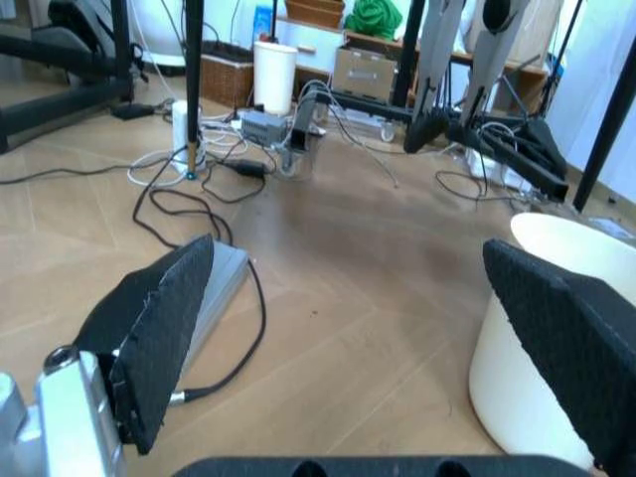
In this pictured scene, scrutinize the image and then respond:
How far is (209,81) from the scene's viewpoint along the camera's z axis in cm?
186.0

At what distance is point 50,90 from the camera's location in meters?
1.511

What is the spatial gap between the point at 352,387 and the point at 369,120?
1539 mm

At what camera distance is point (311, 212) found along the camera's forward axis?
1.044 m

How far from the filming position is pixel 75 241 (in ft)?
2.407

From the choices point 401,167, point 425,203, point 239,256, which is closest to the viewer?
point 239,256

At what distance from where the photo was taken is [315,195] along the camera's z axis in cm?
114.6

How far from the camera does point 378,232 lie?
1.018m

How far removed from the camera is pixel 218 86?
184.6 cm

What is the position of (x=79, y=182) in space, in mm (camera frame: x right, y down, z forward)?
(-697, -126, 935)

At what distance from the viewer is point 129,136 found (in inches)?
49.83

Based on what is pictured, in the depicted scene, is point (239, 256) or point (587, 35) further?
point (587, 35)

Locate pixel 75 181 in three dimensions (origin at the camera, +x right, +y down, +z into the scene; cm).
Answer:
(-71.0, -12.8, 93.7)

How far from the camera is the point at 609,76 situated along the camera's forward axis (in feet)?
5.544

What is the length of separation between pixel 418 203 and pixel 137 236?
0.965 metres

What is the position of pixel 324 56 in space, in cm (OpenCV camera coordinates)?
(5.6, -92.8, 216.9)

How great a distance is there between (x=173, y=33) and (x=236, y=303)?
6.588 feet

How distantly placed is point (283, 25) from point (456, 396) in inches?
80.88

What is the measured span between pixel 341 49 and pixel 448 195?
3.360 ft

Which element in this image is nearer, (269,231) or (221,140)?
(269,231)

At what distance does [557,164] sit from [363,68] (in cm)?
117.4

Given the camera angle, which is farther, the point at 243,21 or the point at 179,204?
the point at 243,21

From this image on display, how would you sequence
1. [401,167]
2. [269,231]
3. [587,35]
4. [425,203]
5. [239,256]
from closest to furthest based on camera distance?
[239,256]
[269,231]
[425,203]
[401,167]
[587,35]
